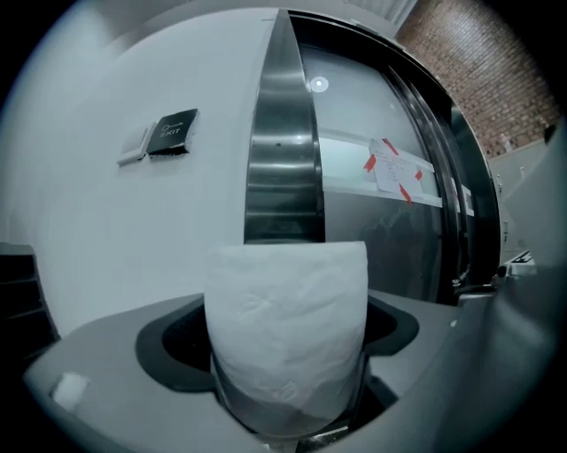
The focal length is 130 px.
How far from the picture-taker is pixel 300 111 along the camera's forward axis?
14.6 cm

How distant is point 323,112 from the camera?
411 millimetres

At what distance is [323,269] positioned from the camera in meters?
0.072

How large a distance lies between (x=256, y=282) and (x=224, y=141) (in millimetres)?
209

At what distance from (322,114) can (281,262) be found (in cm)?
57.6

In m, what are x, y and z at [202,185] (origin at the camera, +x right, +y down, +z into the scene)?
(-0.115, -0.057, 0.168)

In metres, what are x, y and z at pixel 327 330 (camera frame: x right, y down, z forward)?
(0.025, 0.060, 0.062)

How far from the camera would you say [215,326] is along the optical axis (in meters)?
0.063

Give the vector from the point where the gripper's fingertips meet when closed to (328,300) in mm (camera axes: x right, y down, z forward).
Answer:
(17, -11, -43)

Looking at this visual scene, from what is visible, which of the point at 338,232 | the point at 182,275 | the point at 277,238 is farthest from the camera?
the point at 338,232

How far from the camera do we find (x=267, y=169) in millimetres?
134

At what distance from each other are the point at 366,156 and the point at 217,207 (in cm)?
51.3

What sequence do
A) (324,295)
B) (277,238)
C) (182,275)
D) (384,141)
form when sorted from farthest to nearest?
(384,141) → (182,275) → (277,238) → (324,295)

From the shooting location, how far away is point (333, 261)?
0.241 ft

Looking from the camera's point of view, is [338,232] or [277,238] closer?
[277,238]

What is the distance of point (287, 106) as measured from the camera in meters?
0.145

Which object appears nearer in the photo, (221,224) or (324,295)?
(324,295)

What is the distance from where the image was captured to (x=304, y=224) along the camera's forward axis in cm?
13.2

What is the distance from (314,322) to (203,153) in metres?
0.241

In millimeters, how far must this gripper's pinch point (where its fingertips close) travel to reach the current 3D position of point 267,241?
48

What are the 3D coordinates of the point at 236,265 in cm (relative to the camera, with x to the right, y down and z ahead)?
(-2.7, 2.3, 7.2)

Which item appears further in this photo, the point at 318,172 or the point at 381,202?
the point at 381,202

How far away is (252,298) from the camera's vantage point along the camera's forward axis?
2.62 inches

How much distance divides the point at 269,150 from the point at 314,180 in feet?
0.198

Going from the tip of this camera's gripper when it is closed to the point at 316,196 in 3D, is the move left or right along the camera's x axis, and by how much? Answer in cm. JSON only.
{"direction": "right", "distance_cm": 2.7}

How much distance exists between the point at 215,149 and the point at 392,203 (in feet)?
1.800

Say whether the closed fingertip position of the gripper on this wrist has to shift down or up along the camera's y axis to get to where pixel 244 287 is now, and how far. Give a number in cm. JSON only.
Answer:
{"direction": "up", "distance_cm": 1.9}
